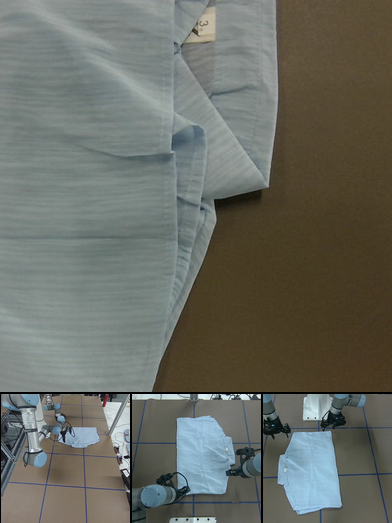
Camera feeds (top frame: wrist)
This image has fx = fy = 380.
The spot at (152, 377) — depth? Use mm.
229mm
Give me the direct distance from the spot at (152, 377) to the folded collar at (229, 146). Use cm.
15.1cm
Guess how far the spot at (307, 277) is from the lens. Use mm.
242mm
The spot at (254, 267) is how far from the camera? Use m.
0.241m
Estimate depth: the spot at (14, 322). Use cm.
22.9cm
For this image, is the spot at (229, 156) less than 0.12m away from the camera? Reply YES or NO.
NO
